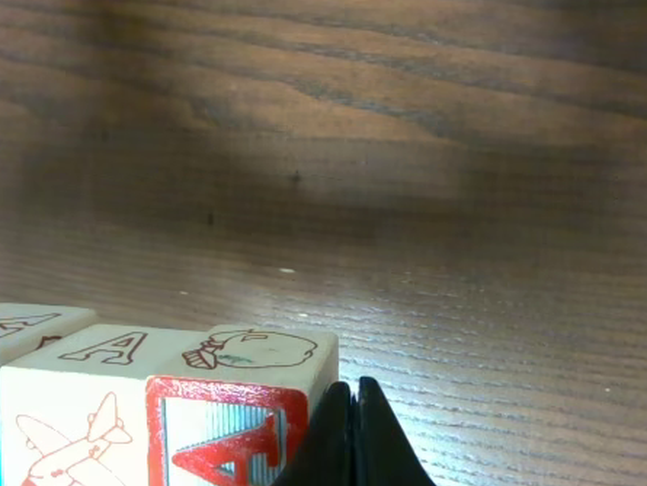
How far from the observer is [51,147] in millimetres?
208

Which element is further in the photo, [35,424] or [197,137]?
[197,137]

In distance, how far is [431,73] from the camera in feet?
0.558

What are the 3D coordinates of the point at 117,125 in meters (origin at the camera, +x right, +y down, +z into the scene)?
(-0.086, -0.049, 0.201)

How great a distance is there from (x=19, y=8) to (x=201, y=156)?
0.117 metres

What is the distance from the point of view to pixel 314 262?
0.177m

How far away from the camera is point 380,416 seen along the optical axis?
7.5 cm

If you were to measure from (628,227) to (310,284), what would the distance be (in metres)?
0.110

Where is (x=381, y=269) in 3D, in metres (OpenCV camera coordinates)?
(0.021, 0.010, 0.170)

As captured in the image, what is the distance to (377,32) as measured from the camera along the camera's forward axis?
17.6 centimetres

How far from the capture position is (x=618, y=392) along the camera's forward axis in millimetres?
149

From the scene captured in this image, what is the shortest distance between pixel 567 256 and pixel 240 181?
0.122m

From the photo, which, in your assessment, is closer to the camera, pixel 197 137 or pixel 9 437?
pixel 9 437

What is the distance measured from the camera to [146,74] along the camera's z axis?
0.199 meters

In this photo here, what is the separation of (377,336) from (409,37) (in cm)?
11.0

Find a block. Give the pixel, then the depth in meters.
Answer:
(221, 453), 0.080 meters

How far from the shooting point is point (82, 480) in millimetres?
87

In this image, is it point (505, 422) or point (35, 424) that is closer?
point (35, 424)
